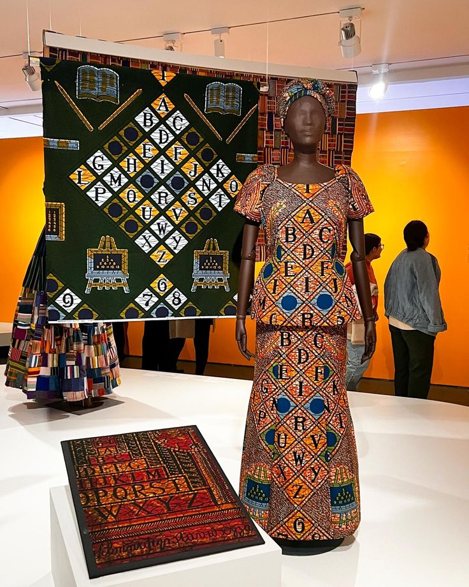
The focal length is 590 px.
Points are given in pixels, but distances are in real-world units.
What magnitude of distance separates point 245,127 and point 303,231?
0.96 m

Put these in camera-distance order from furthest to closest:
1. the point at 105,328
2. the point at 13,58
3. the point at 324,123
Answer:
the point at 13,58 → the point at 105,328 → the point at 324,123

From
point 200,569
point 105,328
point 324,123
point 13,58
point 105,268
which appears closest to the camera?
point 200,569

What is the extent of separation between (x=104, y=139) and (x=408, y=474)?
2374 millimetres

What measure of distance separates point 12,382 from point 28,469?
110 cm

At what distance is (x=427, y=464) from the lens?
11.1 feet

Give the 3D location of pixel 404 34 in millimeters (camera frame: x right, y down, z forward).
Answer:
(1266, -1924, 4348)

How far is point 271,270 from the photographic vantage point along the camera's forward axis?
7.78 feet

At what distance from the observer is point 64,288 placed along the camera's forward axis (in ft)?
9.12

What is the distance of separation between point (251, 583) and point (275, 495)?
749 millimetres

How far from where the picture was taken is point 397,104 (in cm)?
586

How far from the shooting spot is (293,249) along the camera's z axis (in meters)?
2.34

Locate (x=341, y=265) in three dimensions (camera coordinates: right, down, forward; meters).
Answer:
(0.44, -0.12, 2.41)

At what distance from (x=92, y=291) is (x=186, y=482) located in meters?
1.25

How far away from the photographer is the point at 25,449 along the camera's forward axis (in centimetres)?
347

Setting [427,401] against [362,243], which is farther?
[427,401]

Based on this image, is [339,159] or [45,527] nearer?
[45,527]

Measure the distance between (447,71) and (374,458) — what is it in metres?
3.50

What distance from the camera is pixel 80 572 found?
5.17 ft

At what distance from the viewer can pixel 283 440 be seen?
7.79ft

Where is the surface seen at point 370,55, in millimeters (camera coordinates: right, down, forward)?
(1129, -1975, 4855)

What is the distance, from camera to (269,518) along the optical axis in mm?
2418

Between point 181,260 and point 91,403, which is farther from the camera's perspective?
point 91,403
